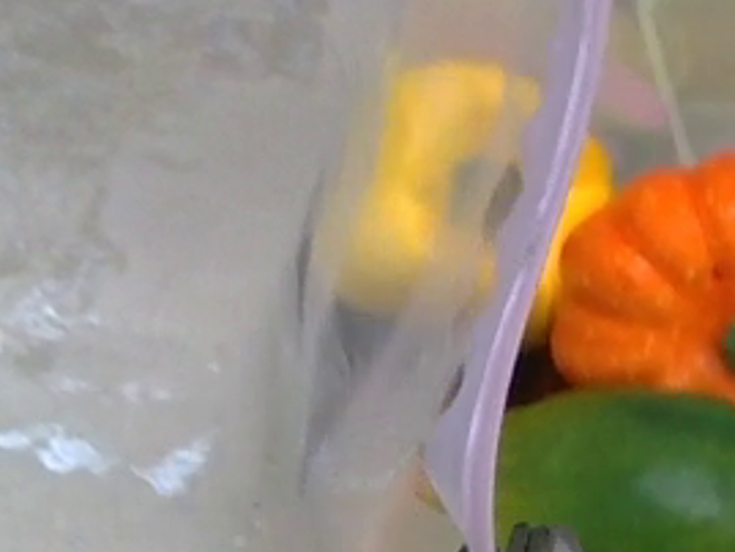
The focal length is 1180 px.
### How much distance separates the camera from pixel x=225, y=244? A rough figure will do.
462 millimeters

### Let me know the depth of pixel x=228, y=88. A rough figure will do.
486 millimeters

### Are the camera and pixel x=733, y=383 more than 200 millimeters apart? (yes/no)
yes

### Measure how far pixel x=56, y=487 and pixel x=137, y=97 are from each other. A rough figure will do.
153 millimeters

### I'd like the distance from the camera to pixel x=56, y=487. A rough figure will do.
423 millimeters

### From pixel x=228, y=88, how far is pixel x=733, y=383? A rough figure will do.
269 millimeters

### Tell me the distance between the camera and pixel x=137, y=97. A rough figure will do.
479 millimeters

